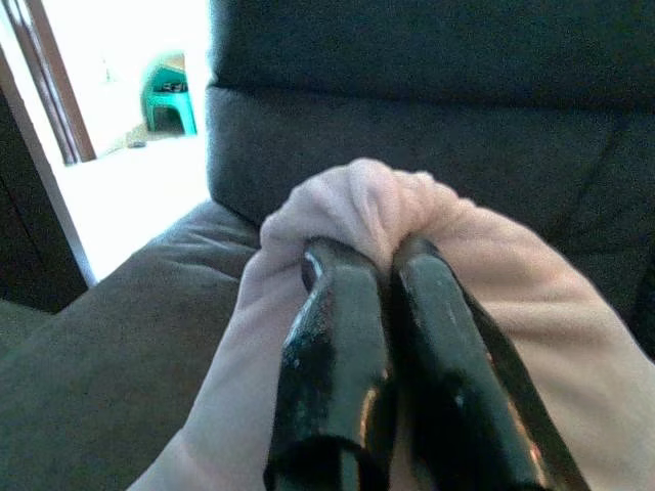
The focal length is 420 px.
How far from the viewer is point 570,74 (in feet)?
1.605

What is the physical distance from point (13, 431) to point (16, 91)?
31.40 inches

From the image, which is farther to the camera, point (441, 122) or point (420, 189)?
point (441, 122)

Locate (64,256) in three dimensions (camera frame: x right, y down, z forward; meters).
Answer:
(-0.663, 0.049, 1.039)

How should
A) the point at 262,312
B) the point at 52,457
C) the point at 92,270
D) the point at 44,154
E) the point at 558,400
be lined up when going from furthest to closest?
1. the point at 92,270
2. the point at 44,154
3. the point at 52,457
4. the point at 262,312
5. the point at 558,400

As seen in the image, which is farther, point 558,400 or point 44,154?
point 44,154

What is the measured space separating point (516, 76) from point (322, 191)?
49.9 centimetres

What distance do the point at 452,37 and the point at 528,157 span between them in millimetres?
177

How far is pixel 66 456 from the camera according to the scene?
0.314 metres

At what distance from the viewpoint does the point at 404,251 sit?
0.285 feet

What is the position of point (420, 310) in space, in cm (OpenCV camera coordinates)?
(1.5, 1.1, 6.5)

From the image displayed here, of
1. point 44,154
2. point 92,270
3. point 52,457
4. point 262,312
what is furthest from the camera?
point 92,270

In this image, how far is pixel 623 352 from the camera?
0.329 ft

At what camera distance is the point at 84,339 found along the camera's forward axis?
1.327 feet

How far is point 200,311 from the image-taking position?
1.515ft

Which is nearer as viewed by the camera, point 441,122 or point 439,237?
point 439,237

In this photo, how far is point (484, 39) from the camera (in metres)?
0.487

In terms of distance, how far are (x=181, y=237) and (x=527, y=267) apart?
1.738ft

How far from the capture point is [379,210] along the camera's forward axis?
9.2cm

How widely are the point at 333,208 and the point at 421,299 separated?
0.116 feet

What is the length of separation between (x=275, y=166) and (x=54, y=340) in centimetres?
33.0

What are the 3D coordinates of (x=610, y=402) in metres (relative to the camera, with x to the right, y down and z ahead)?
(0.065, 0.038, 0.093)

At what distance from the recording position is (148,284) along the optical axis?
1.576ft
